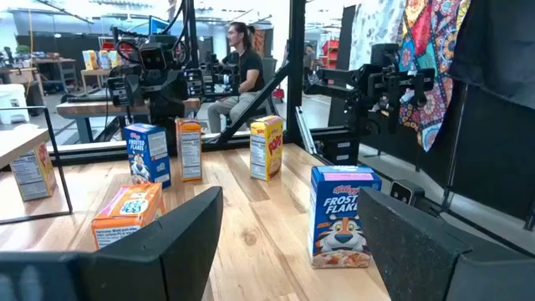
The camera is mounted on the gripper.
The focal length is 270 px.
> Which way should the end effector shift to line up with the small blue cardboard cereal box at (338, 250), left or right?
Right, I think.
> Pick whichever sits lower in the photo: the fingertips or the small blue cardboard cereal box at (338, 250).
The small blue cardboard cereal box at (338, 250) is lower in the photo.
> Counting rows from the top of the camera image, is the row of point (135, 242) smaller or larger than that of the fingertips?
The row number is larger for point (135, 242).
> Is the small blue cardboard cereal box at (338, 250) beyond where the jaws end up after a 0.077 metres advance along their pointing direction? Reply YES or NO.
YES
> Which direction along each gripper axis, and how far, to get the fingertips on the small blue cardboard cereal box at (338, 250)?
The gripper should go 0.075 metres right, 0.170 metres down and 0.174 metres forward.
